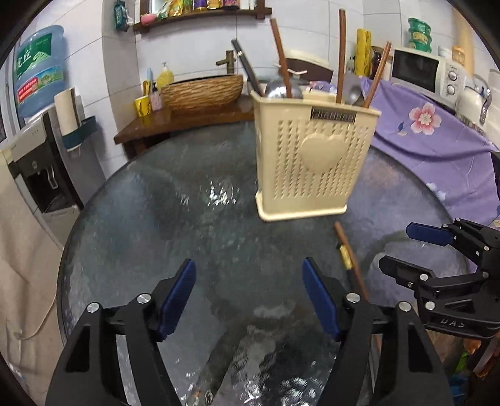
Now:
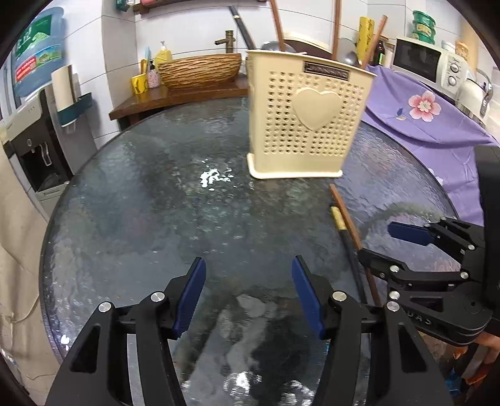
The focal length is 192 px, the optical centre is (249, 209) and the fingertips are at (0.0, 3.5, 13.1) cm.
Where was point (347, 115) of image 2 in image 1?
[352, 156]
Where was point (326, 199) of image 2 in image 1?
[330, 232]
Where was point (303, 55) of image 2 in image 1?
[307, 94]
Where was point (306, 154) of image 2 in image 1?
[312, 196]
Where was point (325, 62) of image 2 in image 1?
[331, 108]
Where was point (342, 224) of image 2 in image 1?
[348, 262]
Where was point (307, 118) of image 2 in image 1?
[314, 163]
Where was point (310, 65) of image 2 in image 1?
[316, 111]
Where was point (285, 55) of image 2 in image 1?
[292, 104]
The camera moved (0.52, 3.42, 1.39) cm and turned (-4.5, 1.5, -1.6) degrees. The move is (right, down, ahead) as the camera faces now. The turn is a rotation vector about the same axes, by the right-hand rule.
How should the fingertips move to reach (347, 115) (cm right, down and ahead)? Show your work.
In image 1: (352, 156)
Lens distortion: too large to triangulate
Estimated depth ≈ 18.3 cm
Right of the camera ≈ 11.3 cm
Down from the camera ≈ -11.1 cm
From the fingertips = (right, down, depth) - fingertips = (11.3, -11.1, 18.3) - (0.0, 3.5, 13.1) = (11.3, -14.6, 5.2) cm
Would the fingertips close on that exact spot? no
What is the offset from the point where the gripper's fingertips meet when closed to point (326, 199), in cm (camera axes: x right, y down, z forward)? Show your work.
In image 1: (330, 232)
Lens distortion: too large to triangulate
Estimated depth ≈ 22.4 cm
Right of the camera ≈ 9.4 cm
Down from the camera ≈ -1.3 cm
From the fingertips = (right, down, depth) - fingertips = (9.4, -1.3, 22.4) - (0.0, 3.5, 13.1) = (9.4, -4.8, 9.3) cm
Would the fingertips close on that exact spot? no
